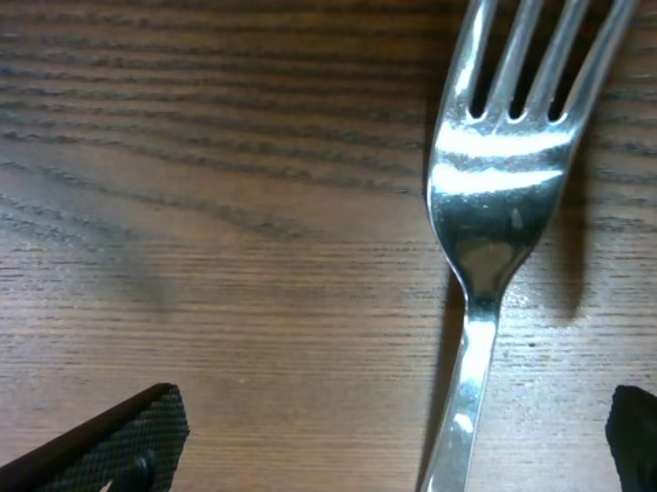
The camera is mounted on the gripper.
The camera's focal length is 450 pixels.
**In this wrist-cam shot, is the slim metal utensil at pixel [500, 161] on the left or the right side of the fingers?**
Right.

**Which vertical way does the arm shift, in its camera's picture, to aim straight at the slim metal utensil at pixel [500, 161]?**
Up.

**how far till the fingertips are even with the slim metal utensil at pixel [500, 161]
I need it in cm.**
0.9 centimetres.

